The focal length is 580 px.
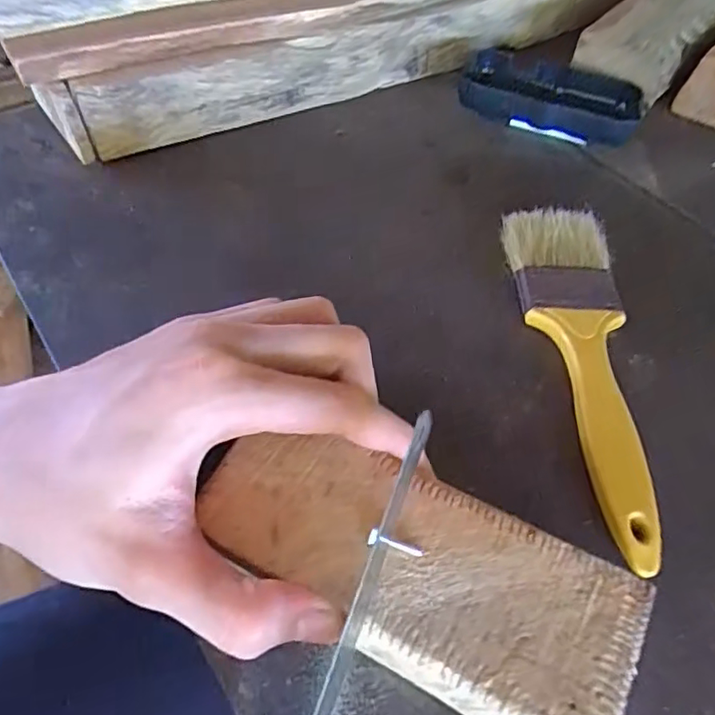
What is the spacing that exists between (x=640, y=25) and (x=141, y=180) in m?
0.33

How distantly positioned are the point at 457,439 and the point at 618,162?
0.21 meters

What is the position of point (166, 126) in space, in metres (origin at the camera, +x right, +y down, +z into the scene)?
(-0.109, -0.132, 0.332)

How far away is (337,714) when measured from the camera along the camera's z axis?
175 millimetres

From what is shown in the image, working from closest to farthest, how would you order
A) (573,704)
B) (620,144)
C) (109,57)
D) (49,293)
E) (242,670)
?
(573,704), (242,670), (49,293), (109,57), (620,144)

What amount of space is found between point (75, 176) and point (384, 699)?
0.30 m

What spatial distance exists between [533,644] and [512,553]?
0.03 meters

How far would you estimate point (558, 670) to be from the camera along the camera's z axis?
0.16m

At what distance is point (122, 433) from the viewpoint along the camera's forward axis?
0.17 metres

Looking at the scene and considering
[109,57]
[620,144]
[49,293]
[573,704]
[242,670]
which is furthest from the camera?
[620,144]

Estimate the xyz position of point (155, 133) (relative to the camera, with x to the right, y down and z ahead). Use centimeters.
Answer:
(-11.5, -12.8, 33.1)

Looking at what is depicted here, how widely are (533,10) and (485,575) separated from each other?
0.42 meters

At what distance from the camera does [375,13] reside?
0.37 metres

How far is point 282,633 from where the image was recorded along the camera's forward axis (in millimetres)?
160

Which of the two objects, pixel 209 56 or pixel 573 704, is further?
pixel 209 56

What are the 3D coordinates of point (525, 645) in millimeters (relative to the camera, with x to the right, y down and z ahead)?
(47, 81, 163)

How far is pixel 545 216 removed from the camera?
295 millimetres

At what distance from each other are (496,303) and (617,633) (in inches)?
6.15

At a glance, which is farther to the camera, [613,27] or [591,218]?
[613,27]

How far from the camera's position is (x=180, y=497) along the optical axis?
0.17 meters

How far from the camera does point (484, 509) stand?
7.35 inches

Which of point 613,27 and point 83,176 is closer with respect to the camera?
point 83,176

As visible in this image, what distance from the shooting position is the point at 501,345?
0.27 meters
